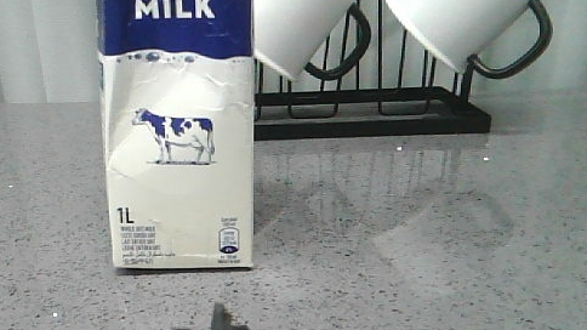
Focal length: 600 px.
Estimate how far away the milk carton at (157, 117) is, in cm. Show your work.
Actual size ≈ 7.1 cm
Edges: (101, 118), (251, 116)
Apparent size = √((251 − 101)² + (118 − 116)²) = 150 px
Distance = focal length × actual size / apparent size = 600 × 7.1 / 150 = 28.4 cm
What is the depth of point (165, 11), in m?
0.267
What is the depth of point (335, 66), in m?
0.584
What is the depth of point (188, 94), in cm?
27.9
